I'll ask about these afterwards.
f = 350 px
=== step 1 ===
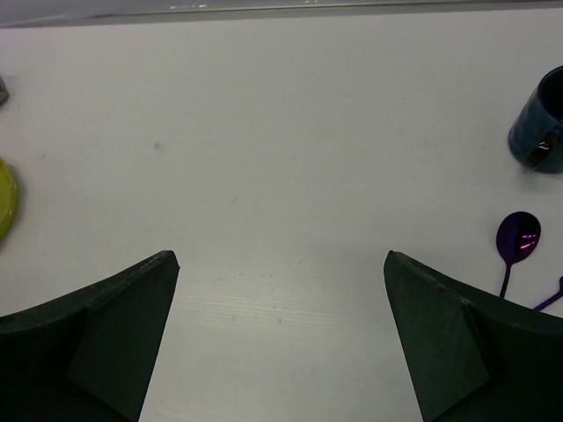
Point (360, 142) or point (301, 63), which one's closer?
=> point (360, 142)
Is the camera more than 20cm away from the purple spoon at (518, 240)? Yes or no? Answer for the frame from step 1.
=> yes
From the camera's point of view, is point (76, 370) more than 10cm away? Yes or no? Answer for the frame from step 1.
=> no
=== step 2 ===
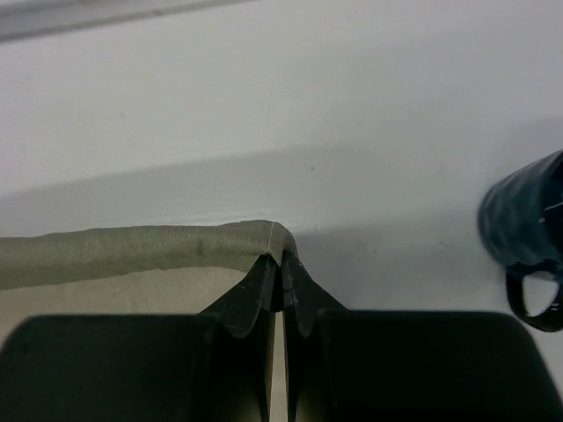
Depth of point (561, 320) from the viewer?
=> 22.5cm
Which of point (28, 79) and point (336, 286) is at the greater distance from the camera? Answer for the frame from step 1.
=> point (28, 79)
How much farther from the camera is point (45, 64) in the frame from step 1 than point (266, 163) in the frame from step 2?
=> 31.2cm
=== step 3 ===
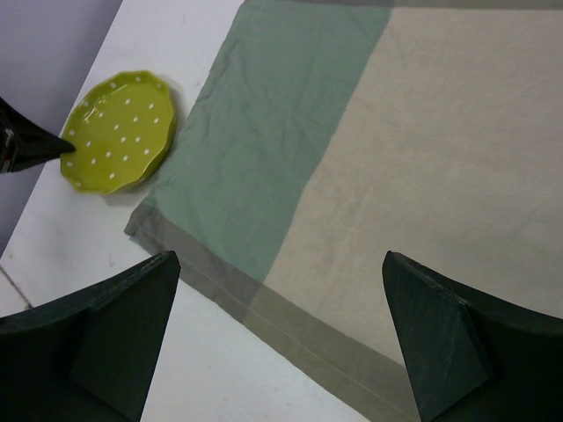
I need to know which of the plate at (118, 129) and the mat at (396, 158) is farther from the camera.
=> the plate
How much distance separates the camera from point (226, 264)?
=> 37.8cm
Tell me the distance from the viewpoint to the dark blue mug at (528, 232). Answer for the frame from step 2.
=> 20.7cm
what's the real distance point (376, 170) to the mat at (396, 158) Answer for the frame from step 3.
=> 2.1cm
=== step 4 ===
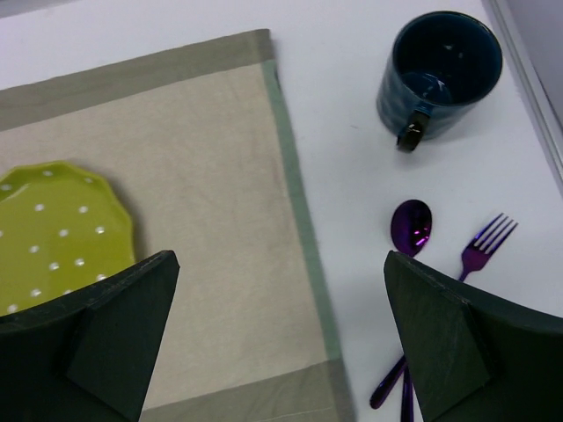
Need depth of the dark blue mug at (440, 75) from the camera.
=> 34.4cm
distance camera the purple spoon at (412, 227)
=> 31.6cm
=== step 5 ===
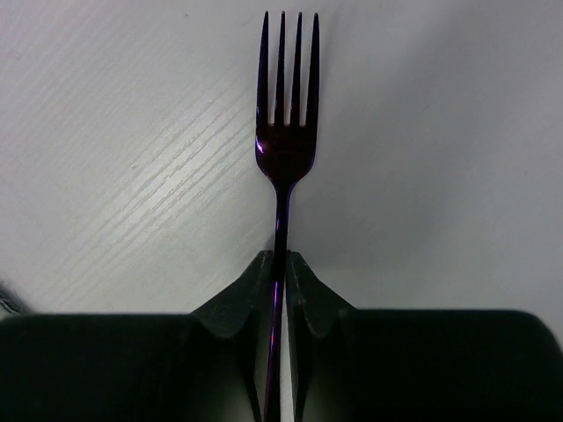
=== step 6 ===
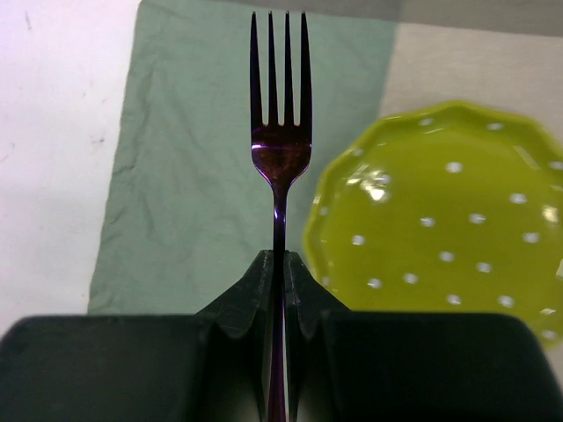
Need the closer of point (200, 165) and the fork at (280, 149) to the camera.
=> the fork at (280, 149)
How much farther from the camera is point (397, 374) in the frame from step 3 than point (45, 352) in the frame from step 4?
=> 20.6cm
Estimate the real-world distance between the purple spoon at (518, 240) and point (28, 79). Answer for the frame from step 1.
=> 78.3cm
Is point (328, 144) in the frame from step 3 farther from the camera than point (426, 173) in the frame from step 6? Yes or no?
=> yes
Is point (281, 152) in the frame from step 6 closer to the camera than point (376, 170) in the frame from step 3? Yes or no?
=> yes
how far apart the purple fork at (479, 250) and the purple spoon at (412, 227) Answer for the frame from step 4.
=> 7.5cm
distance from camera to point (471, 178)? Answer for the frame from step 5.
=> 14.1cm
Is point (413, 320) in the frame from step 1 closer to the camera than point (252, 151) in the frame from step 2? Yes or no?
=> yes
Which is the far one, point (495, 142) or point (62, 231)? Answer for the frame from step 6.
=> point (62, 231)
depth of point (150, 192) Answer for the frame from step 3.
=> 46.2cm
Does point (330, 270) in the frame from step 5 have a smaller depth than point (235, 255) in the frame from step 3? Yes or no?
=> yes
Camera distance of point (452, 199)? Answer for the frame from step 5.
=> 14.3cm
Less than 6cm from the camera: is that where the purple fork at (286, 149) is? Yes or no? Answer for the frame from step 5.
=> no
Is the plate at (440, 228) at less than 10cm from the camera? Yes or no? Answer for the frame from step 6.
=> no
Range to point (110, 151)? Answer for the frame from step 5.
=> 14.0cm
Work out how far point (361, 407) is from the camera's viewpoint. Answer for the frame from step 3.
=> 28.2cm
